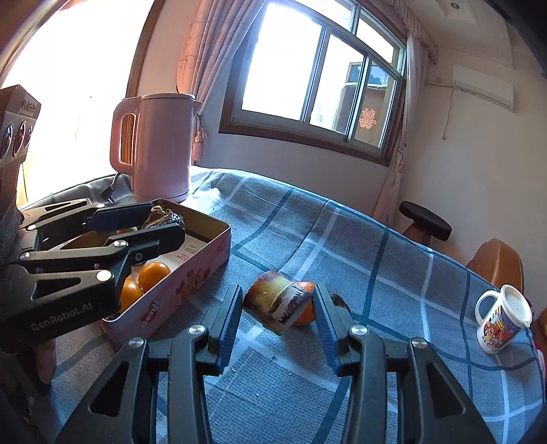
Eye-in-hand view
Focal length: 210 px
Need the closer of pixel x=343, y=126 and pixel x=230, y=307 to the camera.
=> pixel x=230, y=307
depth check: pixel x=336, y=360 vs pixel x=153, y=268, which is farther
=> pixel x=153, y=268
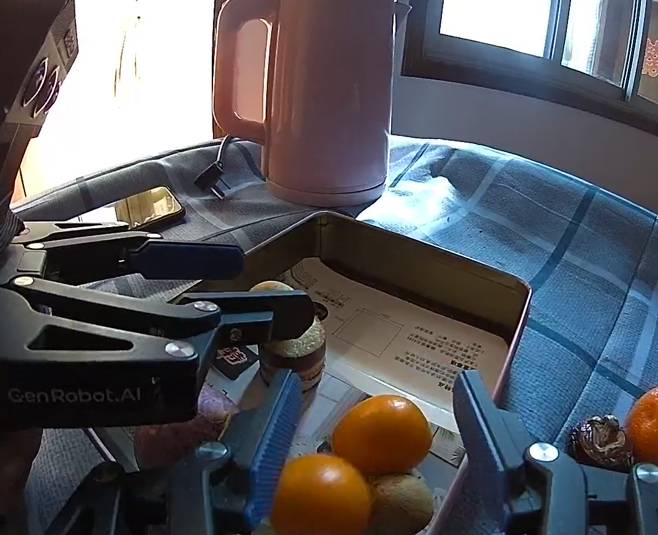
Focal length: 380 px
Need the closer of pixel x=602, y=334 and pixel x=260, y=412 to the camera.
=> pixel x=260, y=412
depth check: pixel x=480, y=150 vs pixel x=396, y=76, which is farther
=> pixel x=396, y=76
